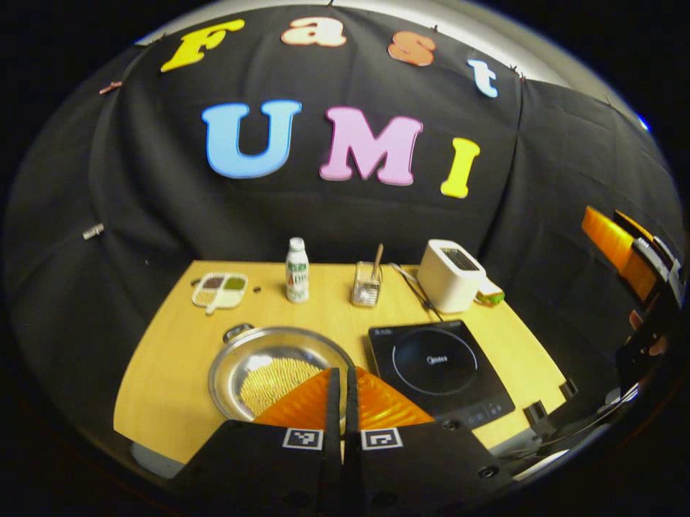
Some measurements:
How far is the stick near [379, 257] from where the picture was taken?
~68.7 centimeters
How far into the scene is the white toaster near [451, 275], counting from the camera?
~57.9 centimeters
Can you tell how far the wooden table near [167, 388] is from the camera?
~30.2 centimeters
